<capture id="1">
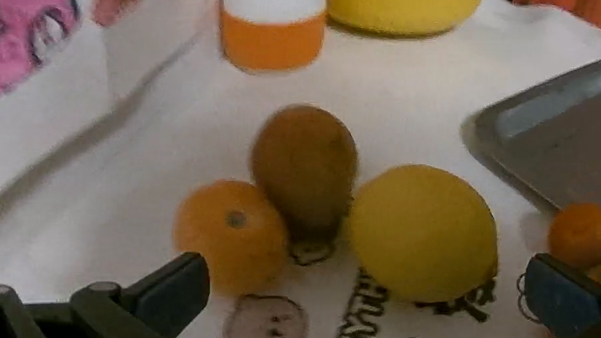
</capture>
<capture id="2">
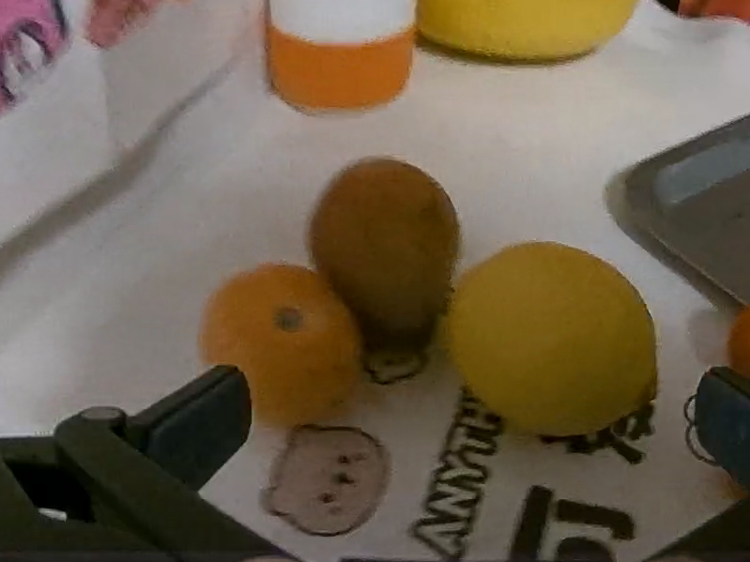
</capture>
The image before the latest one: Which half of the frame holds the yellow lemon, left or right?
right
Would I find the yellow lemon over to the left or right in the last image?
right
